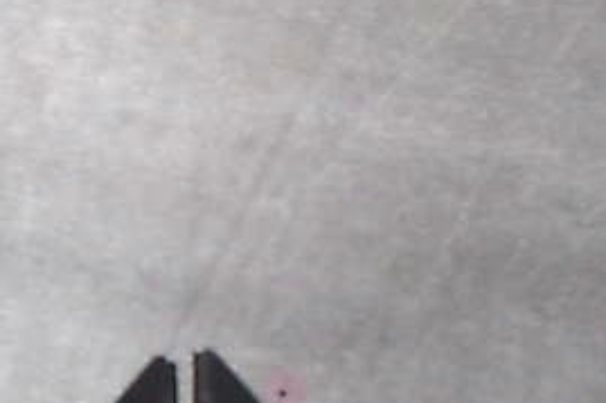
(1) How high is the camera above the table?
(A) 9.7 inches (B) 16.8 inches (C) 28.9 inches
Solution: A
